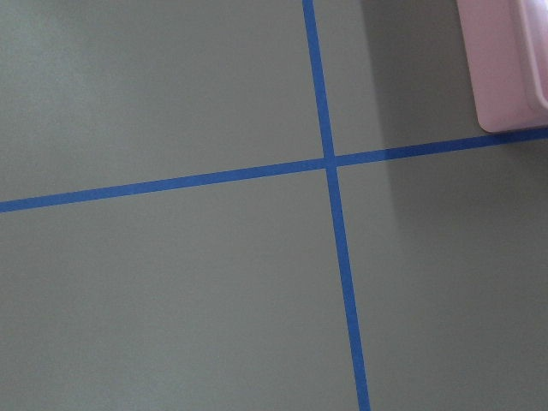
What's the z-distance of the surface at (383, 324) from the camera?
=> 358 mm
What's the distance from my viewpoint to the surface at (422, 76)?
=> 365 mm
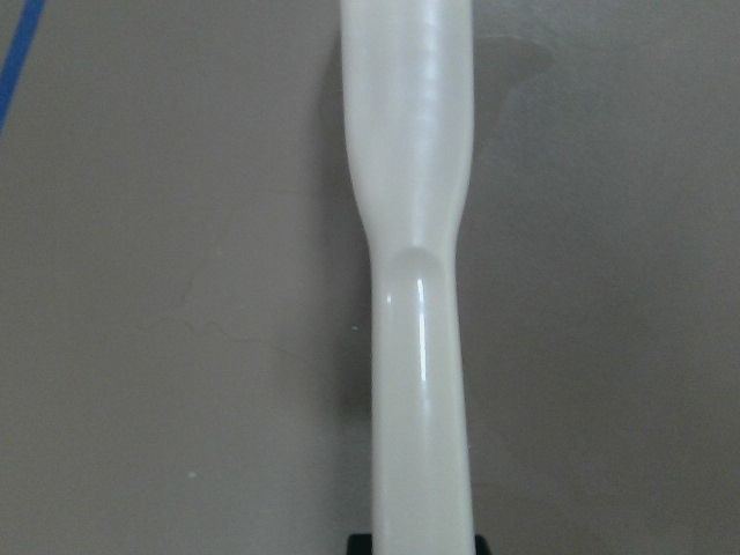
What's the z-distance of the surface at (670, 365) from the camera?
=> 229 mm
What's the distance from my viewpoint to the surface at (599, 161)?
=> 236 mm
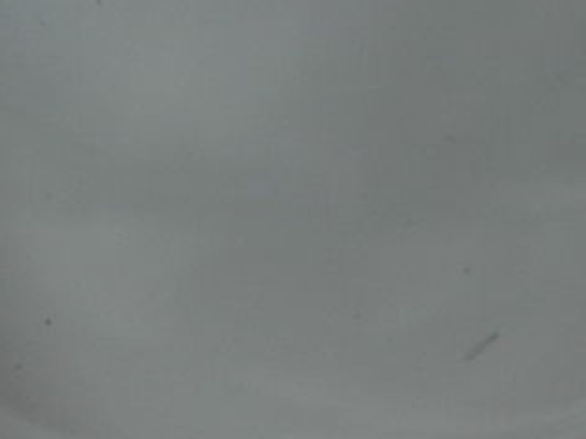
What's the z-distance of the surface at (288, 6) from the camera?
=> 188 mm
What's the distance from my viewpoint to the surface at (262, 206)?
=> 185 mm
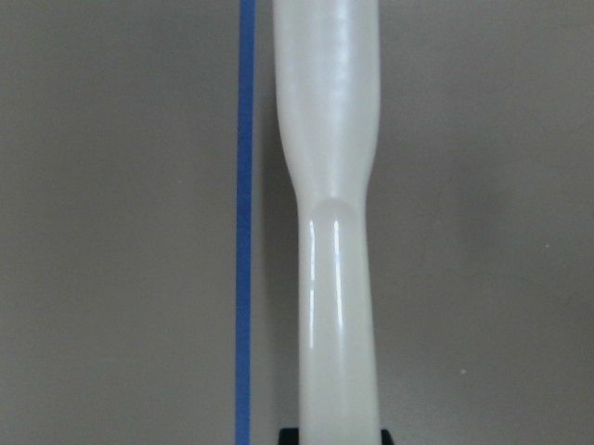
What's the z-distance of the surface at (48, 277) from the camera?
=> 295 mm
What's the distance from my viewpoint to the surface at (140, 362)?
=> 293 mm
